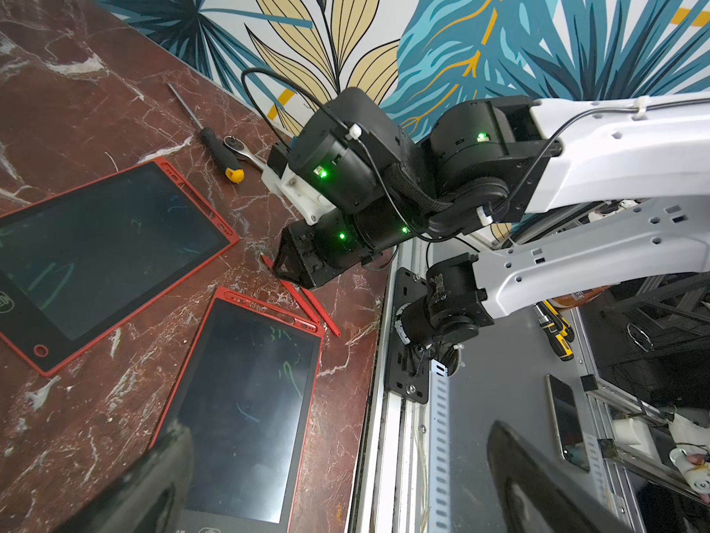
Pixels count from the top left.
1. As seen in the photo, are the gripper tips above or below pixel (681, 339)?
below
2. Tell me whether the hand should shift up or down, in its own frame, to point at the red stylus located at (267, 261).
down
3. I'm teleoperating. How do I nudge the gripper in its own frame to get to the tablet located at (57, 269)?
left 268 mm, then down 44 mm, then forward 190 mm
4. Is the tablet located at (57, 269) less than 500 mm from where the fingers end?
yes
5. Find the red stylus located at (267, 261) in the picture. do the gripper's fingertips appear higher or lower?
lower
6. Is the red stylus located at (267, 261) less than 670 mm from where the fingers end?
yes
